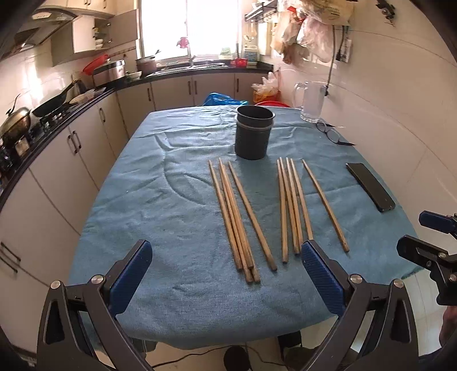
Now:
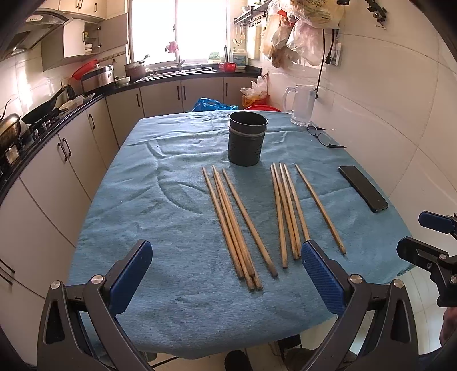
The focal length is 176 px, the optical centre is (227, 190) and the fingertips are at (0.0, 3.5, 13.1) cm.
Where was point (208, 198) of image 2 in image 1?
[212, 190]
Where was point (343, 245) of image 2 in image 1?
[347, 242]
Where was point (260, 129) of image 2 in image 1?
[266, 122]
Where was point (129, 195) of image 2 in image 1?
[135, 185]
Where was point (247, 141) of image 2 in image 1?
[254, 134]
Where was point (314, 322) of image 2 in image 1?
[312, 320]
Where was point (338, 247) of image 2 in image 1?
[341, 245]
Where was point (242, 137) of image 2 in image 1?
[248, 131]
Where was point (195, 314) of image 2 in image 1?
[191, 303]
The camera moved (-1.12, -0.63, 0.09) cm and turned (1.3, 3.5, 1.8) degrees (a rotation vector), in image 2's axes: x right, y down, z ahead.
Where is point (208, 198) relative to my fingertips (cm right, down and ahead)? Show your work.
In image 1: (212, 190)
Lens distortion: small
Without the rotation = (212, 190) rotated by (-1.3, -3.5, -1.8) degrees = (201, 195)
Parallax in x = 201 - 208 = -7 px, too small to triangulate
Depth ≈ 30.8 cm
Right of the camera = (x - centre x) × depth / focal length = (208 - 227) × 30.8 / 176 = -3.3 cm
Down from the camera = (y - centre y) × depth / focal length = (198 - 190) × 30.8 / 176 = 1.4 cm
Offset = (right, down, depth) - fingertips = (-3.3, 1.4, 30.8) - (0.0, 3.5, 13.1) = (-3.3, -2.1, 17.7) cm
Between the fingers? no
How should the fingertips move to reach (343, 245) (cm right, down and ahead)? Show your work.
In image 1: (347, 242)
Lens distortion: too large to triangulate
Depth ≈ 23.6 cm
Right of the camera ≈ 19.5 cm
Down from the camera ≈ 9.1 cm
Offset = (right, down, depth) - fingertips = (19.5, 9.1, 23.6) - (0.0, 3.5, 13.1) = (19.5, 5.6, 10.5) cm
Between the fingers? no
